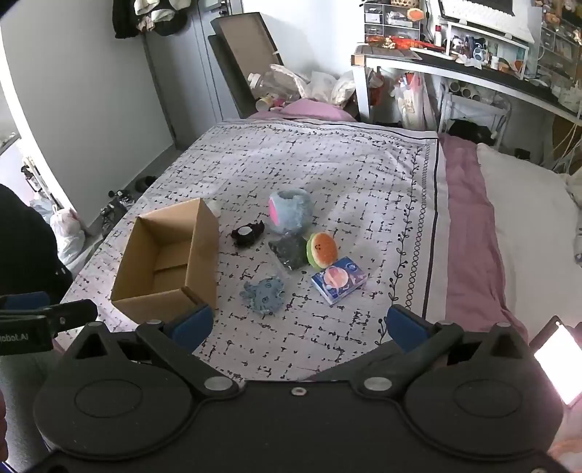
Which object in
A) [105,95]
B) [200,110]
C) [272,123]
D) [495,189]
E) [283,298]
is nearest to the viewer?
[283,298]

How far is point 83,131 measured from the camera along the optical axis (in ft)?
3.480

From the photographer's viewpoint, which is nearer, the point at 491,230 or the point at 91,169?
the point at 491,230

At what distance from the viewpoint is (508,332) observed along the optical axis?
0.220ft

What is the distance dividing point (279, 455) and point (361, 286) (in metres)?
0.392

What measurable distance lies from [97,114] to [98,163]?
29.7 cm

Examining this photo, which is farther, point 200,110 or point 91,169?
point 200,110

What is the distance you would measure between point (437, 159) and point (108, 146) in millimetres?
1673

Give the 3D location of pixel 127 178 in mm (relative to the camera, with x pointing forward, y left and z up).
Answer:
(1476, 1108, 398)

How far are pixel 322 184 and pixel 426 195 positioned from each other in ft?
0.753

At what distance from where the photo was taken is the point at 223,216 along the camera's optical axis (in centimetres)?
56.4

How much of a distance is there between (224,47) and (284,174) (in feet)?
2.201

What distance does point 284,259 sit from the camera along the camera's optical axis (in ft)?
1.390

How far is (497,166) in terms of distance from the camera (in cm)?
58.4

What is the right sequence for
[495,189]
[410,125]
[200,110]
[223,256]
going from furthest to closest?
[200,110], [410,125], [495,189], [223,256]

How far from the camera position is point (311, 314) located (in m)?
0.387

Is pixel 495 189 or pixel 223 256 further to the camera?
pixel 495 189

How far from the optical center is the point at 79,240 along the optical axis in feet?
3.895

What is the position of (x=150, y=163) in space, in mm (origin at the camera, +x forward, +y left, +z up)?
(1614, 1019, 522)

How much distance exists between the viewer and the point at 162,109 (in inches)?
61.94

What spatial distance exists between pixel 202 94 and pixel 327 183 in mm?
1309

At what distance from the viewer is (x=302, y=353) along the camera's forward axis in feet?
1.133

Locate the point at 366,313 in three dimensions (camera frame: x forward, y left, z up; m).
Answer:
(0.379, -0.099, -0.108)
